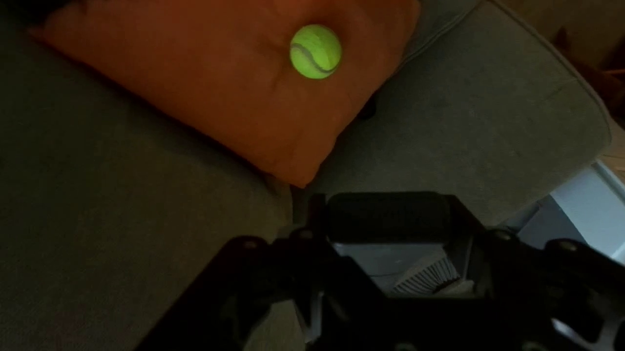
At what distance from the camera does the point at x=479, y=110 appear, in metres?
0.61 metres
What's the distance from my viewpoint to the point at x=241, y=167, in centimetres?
63 centimetres
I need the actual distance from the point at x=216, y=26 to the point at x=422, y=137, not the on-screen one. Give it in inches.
16 inches
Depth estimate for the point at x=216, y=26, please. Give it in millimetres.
403 millimetres
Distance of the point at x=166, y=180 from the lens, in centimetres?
48 centimetres
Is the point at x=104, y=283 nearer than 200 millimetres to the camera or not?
no
